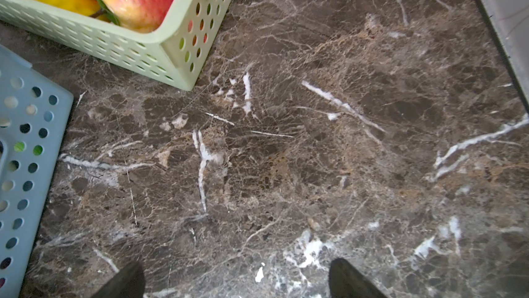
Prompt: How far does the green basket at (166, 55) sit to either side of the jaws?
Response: It comes to 5 cm to the left.

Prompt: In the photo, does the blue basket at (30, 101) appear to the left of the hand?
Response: Yes.

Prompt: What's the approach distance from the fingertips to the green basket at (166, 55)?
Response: 9 cm.

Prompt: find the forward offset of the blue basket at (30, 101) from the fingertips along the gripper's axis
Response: 11 cm or so.

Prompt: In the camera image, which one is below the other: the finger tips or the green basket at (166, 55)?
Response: The finger tips appear below the green basket at (166, 55) in the camera image.

